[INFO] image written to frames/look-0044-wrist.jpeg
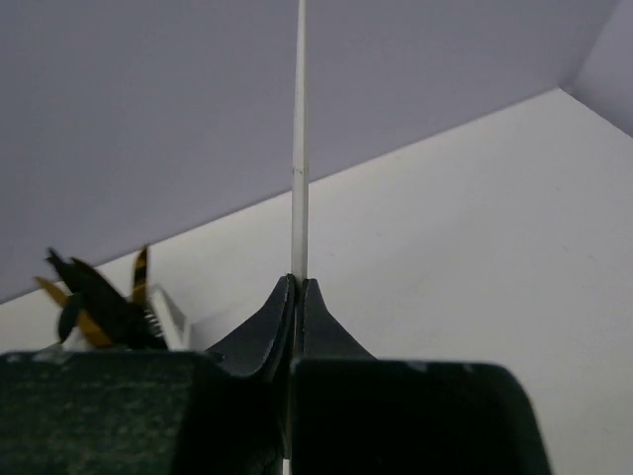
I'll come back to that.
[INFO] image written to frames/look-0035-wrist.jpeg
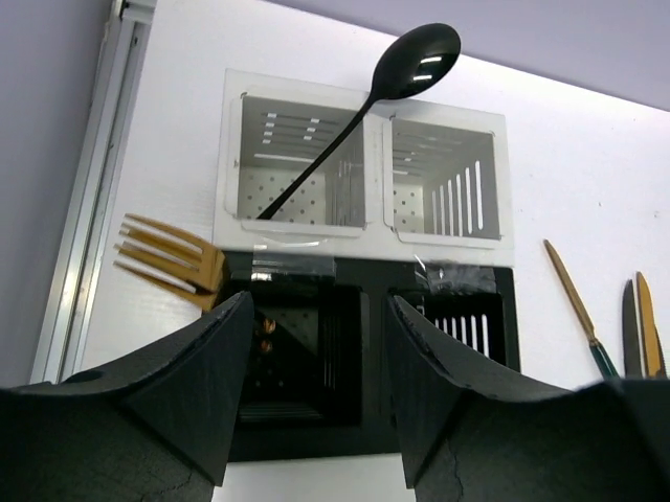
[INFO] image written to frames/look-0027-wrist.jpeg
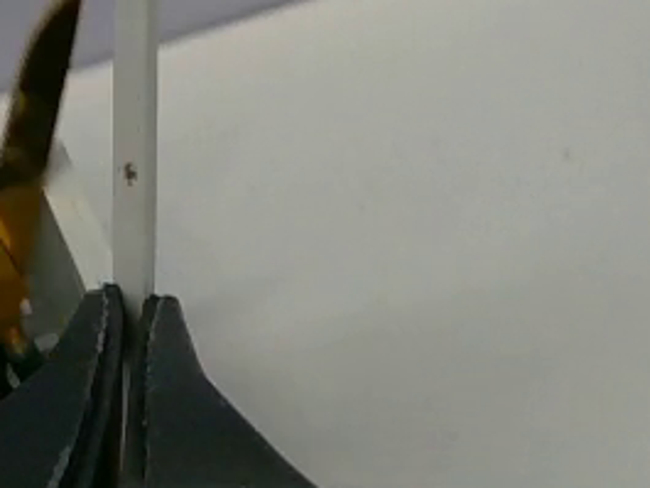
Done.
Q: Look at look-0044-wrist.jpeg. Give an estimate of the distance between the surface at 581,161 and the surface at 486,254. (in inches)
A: 11
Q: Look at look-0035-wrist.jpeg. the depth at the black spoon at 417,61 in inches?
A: 9
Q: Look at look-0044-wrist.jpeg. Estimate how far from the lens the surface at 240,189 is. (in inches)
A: 24
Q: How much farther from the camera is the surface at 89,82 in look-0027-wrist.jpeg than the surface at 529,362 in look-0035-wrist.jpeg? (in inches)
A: 3
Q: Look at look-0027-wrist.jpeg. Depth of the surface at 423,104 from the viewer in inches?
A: 19
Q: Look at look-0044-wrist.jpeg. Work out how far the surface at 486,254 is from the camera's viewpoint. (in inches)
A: 22
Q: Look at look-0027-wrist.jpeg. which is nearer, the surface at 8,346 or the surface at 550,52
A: surface at 8,346
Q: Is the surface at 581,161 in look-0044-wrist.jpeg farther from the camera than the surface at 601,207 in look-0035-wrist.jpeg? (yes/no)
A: yes
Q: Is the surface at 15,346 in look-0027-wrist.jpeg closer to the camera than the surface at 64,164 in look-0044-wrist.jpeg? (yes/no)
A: yes
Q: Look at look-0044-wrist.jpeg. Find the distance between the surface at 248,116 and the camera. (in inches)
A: 20
